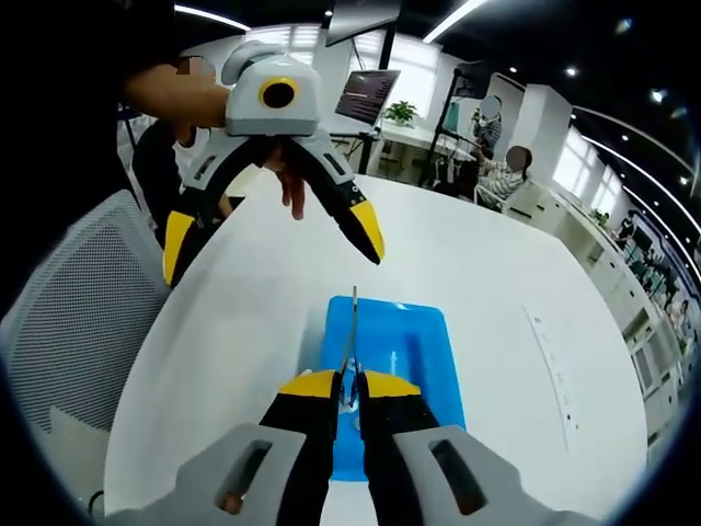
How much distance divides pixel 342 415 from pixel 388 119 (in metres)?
3.130

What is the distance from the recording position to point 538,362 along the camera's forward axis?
256mm

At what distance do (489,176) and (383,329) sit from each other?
6.725 feet

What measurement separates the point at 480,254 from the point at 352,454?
17.64 inches

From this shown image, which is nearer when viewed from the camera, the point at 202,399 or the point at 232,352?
the point at 202,399

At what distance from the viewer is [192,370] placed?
7.14 inches

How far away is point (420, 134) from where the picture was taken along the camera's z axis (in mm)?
2124

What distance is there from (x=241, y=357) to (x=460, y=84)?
6.892 feet

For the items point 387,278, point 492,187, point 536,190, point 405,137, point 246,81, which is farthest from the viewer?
point 536,190

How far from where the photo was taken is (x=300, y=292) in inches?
11.52

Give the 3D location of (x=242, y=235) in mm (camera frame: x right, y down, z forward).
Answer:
(-183, -56, 356)

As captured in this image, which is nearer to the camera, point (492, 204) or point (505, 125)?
point (492, 204)

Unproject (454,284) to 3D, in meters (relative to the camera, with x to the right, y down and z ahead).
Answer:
(0.169, 0.027, 0.359)

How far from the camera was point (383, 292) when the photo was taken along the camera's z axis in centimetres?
31.9

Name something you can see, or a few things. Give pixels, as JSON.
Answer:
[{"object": "tweezers", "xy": [353, 339]}]

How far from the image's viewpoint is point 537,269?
46.7 cm

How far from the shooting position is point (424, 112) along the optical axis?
10.437 ft

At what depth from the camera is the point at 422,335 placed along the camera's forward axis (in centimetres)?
25.2
